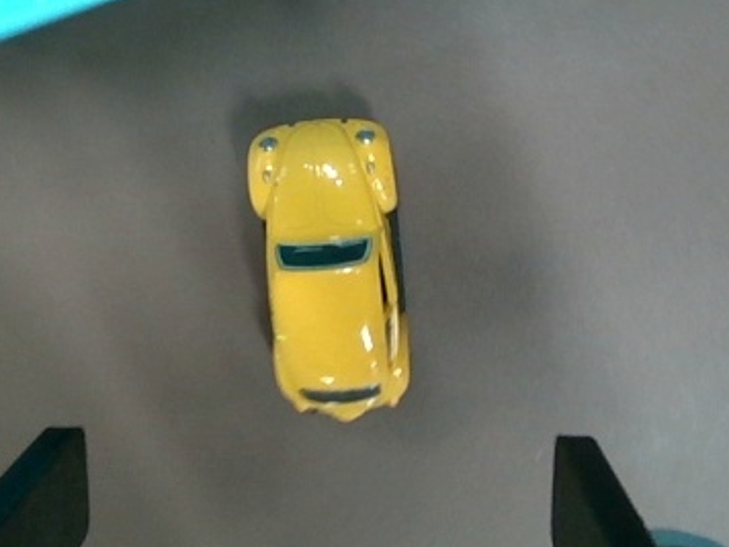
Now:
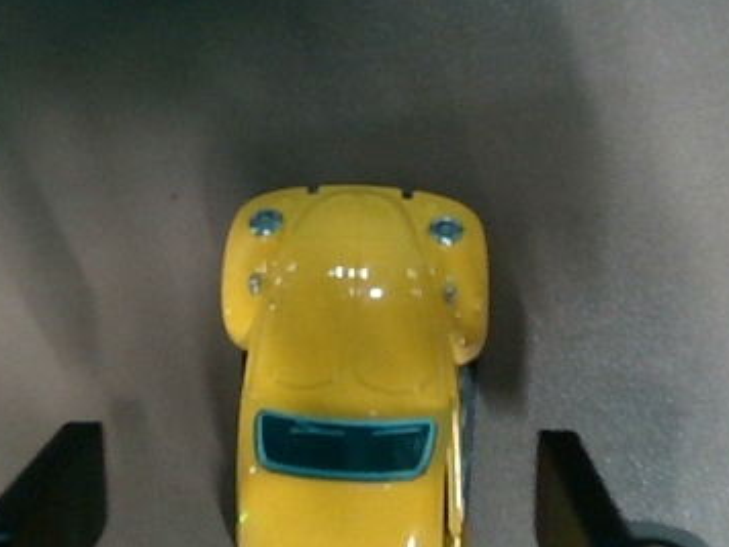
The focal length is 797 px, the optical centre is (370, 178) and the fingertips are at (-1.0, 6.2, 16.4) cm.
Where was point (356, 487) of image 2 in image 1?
[332, 272]
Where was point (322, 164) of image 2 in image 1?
[295, 111]
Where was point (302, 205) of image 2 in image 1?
[286, 133]
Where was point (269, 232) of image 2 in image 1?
[271, 148]
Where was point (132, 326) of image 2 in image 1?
[196, 221]
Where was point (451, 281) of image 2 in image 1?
[371, 162]
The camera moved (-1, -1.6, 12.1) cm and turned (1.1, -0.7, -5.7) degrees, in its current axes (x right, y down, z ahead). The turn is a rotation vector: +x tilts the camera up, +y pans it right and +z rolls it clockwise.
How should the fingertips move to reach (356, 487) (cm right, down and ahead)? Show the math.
Match in image 1: (332, 272)
Lens distortion: small
Without the rotation = (332, 272) rotated by (-1.1, 0.7, 5.7) degrees = (332, 284)
Parallax in y = 284 - 487 = -203 px
Pixels from centre = 284 - 178 = 106 px
Depth = (focal length * move down - pixels from centre * move ahead) / parallax = (797 * (-1.6) - 106 * 12.1) / (-203) = (-1275.2 - 1282.6) / (-203) = -2557.8 / (-203) = 12.6 cm
Right of the camera = (x - centre x) * depth / focal length = (356 - 370) * 12.6 / 797 = -0.2 cm
Down from the camera = (y - centre y) * depth / focal length = (487 - 178) * 12.6 / 797 = 4.9 cm
From the fingertips = (right, down, depth) - fingertips = (-0.2, 4.9, 12.6) - (-1.0, 6.2, 16.4) = (0.8, -1.3, -3.8) cm
Between the fingers? maybe
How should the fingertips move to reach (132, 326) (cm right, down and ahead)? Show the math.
Match in image 1: (196, 221)
Lens distortion: small
Without the rotation = (196, 221) rotated by (-1.1, 0.7, 5.7) degrees = (202, 219)
Parallax in y = 219 - 326 = -107 px
Pixels from centre = 219 - 178 = 41 px
Depth = (focal length * move down - pixels from centre * move ahead) / parallax = (797 * (-1.6) - 41 * 12.1) / (-107) = (-1275.2 - 496.1) / (-107) = -1771.3 / (-107) = 16.6 cm
Right of the camera = (x - centre x) * depth / focal length = (132 - 370) * 16.6 / 797 = -5.0 cm
Down from the camera = (y - centre y) * depth / focal length = (326 - 178) * 16.6 / 797 = 3.1 cm
From the fingertips = (right, down, depth) - fingertips = (-5.0, 3.1, 16.6) - (-1.0, 6.2, 16.4) = (-4.0, -3.1, 0.2) cm
Between the fingers? no
